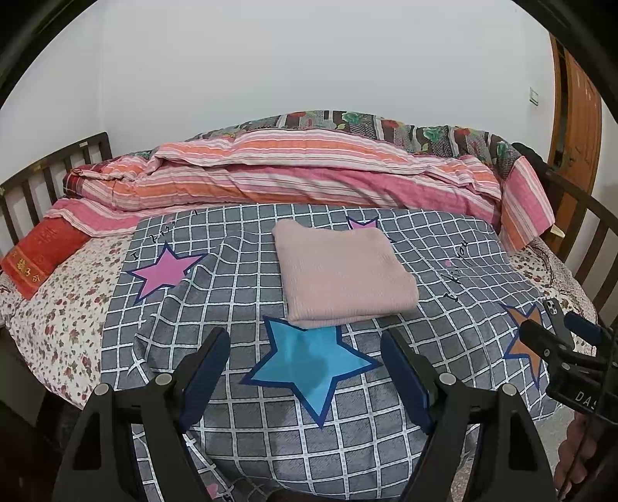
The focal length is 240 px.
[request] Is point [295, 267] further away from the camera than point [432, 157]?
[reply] no
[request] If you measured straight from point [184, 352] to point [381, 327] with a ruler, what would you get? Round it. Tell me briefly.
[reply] Estimated: 0.29 m.
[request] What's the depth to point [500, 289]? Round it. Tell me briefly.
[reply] 0.39 m or so.
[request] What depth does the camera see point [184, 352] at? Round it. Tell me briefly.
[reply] I'd say 0.29 m.
